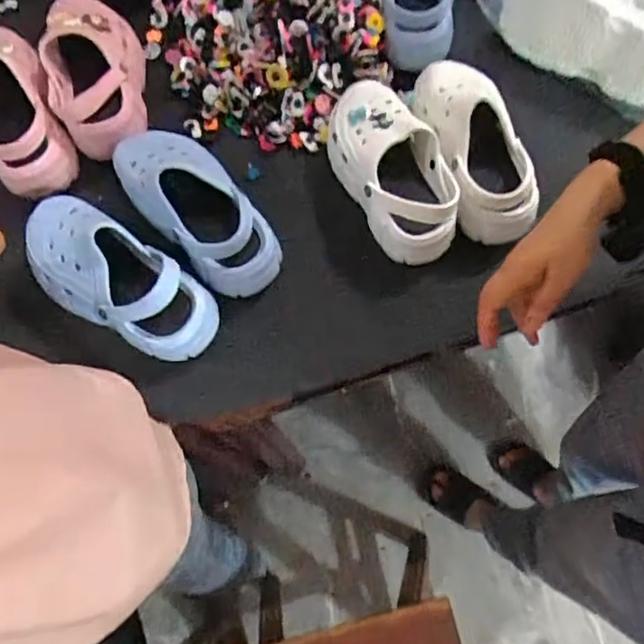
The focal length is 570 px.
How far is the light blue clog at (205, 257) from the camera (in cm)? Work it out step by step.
Opposite edges: (130, 136), (269, 285)
Real span: about 24.3 cm
Apparent span = sqrt((269 - 130)^2 + (285 - 136)^2) = 204 px
Depth = focal length * real span / apparent span = 570 * 24.3 / 204 = 67.9 cm
